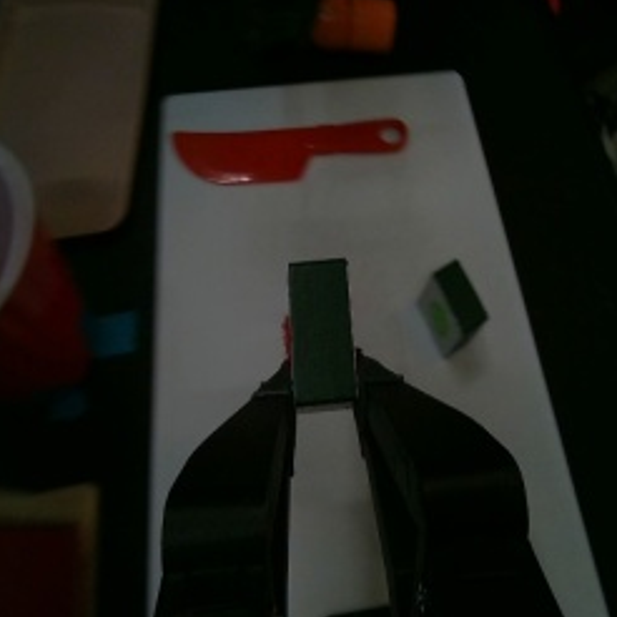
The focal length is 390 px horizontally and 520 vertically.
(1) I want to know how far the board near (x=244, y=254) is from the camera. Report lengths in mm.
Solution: 300
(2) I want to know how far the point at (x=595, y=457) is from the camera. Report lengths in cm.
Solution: 26
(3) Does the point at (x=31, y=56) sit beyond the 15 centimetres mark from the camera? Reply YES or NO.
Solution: YES.
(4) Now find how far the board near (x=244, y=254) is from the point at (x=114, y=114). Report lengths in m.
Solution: 0.15
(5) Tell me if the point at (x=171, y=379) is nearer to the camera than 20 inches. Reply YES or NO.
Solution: YES.
